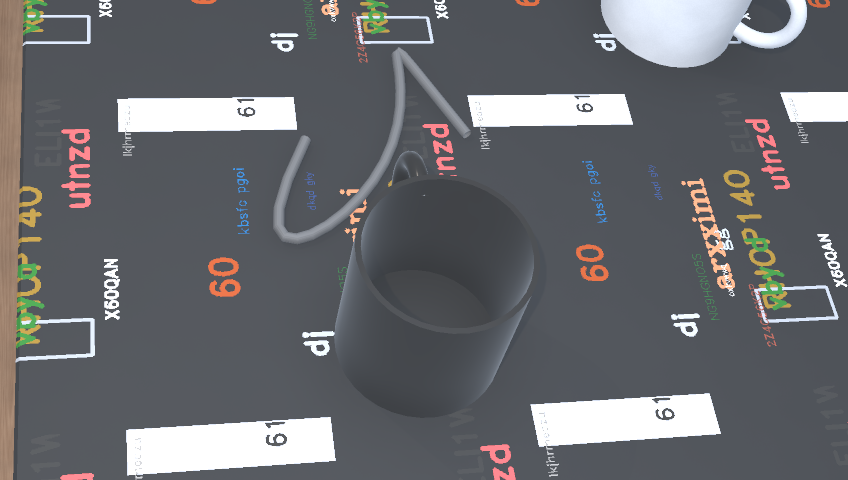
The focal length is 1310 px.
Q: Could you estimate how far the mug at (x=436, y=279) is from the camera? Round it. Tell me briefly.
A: 0.73 metres.
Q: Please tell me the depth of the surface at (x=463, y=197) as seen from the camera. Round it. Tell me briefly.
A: Somewhere near 0.67 metres.
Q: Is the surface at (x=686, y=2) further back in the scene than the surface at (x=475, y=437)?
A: Yep
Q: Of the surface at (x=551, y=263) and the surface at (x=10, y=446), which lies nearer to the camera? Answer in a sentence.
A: The surface at (x=551, y=263) is closer.
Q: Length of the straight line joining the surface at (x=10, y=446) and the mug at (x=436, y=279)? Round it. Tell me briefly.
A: Around 1.00 metres.
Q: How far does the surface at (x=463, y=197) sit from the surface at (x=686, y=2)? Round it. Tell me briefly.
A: Somewhere around 0.23 metres.
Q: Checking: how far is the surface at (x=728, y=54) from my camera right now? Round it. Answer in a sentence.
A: It's 0.87 metres away.
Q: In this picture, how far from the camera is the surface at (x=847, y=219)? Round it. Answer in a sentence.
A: The surface at (x=847, y=219) sits about 0.81 metres away.
